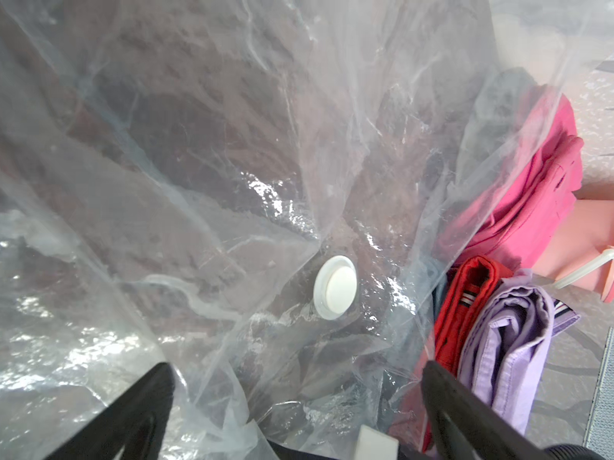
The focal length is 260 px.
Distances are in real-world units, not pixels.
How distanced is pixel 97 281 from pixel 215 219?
65mm

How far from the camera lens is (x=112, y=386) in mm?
134

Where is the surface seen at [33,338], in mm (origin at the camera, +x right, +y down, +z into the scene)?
(-122, 45, 110)

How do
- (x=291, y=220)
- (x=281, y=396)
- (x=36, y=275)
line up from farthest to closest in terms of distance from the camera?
(x=281, y=396), (x=291, y=220), (x=36, y=275)

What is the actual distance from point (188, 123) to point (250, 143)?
0.04 meters

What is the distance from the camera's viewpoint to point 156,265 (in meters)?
0.14

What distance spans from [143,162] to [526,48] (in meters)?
0.59

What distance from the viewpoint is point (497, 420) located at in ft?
0.21

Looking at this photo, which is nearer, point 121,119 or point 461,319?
point 121,119

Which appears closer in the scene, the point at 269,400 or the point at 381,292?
the point at 269,400

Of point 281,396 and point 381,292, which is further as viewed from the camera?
point 381,292

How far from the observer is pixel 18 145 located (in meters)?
0.10

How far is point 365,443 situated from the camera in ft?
0.44

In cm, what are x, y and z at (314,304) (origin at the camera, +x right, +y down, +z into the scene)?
(0.6, 6.2, 23.1)

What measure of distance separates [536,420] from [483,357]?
1.933ft

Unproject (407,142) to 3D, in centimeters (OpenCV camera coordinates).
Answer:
(10.9, -9.0, 28.7)

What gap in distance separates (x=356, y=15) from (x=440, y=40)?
0.15 metres

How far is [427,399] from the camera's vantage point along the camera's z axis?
91 millimetres

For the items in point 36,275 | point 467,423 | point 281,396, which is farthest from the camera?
point 281,396

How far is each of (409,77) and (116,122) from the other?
0.871 ft

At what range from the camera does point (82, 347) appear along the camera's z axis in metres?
0.12

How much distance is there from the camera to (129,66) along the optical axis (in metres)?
0.12

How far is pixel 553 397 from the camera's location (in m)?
0.63
